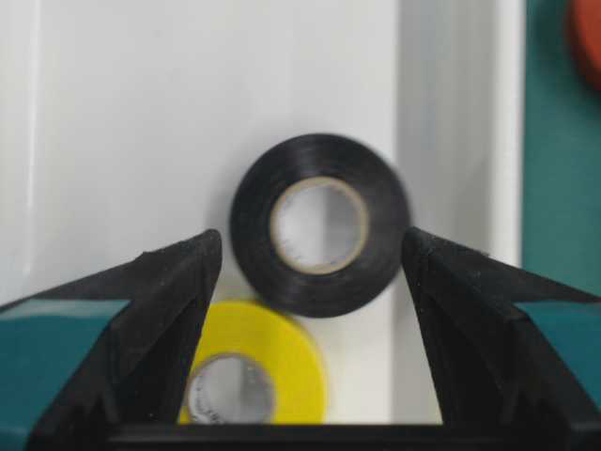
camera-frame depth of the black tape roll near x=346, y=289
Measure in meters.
0.227 m.
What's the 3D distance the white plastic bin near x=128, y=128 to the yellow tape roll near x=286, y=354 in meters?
0.119 m.
